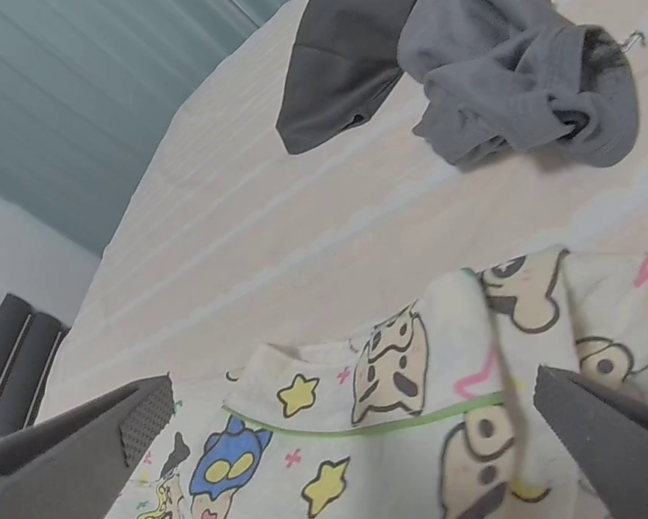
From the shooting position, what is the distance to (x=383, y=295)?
189 mm

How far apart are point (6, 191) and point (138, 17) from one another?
1.320 m

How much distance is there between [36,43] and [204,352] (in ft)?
5.853

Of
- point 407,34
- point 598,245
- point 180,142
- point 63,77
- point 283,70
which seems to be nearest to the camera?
point 598,245

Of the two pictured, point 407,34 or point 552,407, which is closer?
point 552,407

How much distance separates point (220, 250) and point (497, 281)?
275mm

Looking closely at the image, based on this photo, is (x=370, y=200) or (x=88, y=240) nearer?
(x=370, y=200)

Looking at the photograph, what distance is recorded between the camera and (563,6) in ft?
0.614

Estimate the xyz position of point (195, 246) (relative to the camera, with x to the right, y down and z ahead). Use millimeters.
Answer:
(-137, -11, 407)

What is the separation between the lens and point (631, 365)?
92 millimetres

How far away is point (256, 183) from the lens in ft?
1.239

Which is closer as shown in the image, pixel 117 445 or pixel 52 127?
pixel 117 445

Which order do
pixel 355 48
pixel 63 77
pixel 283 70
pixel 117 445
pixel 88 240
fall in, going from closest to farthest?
pixel 117 445 < pixel 355 48 < pixel 283 70 < pixel 63 77 < pixel 88 240

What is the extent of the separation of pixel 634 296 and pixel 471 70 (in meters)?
0.118

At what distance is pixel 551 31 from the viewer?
13.1 centimetres

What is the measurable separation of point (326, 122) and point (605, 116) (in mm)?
237

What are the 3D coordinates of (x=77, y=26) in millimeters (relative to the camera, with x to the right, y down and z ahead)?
(-1024, -892, 1230)

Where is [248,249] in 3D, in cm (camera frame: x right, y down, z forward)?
(-6.1, -0.7, 31.3)

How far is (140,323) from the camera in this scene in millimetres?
406

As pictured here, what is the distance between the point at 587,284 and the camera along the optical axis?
98mm

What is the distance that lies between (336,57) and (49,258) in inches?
91.54

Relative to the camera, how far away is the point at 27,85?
139.2 centimetres

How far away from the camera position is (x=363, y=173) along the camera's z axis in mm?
255
